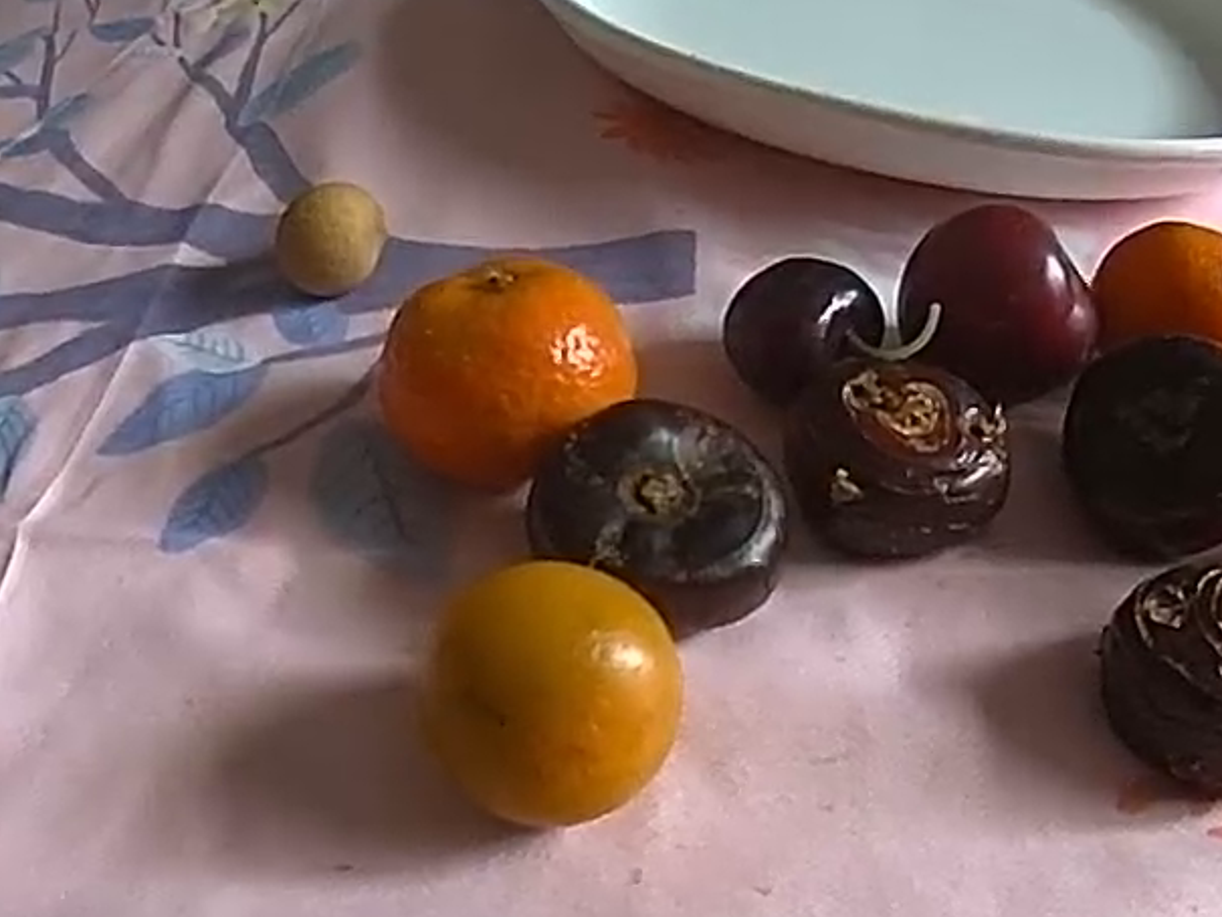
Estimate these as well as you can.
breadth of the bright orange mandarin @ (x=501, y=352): 0.04 metres
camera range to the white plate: 0.36 metres
